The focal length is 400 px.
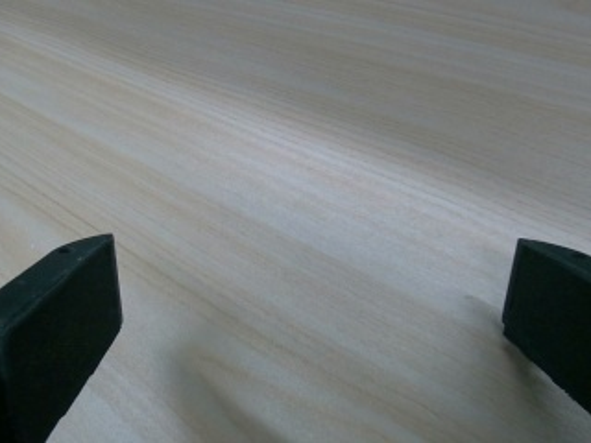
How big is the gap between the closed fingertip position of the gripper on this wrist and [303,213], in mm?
15

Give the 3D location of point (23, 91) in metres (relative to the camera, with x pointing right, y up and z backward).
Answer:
(-0.124, 0.059, -0.175)

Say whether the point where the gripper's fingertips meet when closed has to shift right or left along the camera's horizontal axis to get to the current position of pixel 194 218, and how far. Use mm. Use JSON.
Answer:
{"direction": "left", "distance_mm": 35}

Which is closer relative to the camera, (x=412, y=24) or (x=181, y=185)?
(x=181, y=185)

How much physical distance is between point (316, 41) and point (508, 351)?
0.432 feet

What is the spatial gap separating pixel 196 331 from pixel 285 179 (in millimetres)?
55

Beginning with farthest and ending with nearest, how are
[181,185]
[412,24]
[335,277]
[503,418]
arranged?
[412,24] → [181,185] → [335,277] → [503,418]

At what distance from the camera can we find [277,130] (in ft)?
0.47

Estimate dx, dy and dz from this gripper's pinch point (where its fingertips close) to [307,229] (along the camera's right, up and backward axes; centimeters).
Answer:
(0.1, 0.4, -0.9)

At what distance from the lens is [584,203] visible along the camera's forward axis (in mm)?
116

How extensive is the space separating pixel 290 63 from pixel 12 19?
0.545 ft

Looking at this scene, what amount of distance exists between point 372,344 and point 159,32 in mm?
166

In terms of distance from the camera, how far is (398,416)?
0.09m

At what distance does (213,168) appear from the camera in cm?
13.8

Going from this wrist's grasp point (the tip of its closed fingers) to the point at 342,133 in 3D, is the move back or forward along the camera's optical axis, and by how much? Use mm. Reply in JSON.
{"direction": "forward", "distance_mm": 27}

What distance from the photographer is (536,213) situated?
0.382 ft

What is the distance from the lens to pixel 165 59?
172mm

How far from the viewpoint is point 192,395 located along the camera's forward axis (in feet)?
0.33

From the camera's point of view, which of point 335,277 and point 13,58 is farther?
point 13,58

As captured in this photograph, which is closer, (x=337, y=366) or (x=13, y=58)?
(x=337, y=366)

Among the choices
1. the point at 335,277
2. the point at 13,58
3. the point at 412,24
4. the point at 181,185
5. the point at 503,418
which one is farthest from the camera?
the point at 13,58

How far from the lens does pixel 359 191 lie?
0.416ft

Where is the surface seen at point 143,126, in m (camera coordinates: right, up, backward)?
(-0.059, 0.037, -0.153)

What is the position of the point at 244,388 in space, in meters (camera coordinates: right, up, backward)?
(-0.013, -0.042, -0.101)

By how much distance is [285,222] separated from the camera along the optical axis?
0.12 meters

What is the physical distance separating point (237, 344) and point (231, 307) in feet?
0.04

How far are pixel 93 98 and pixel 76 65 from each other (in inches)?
1.12
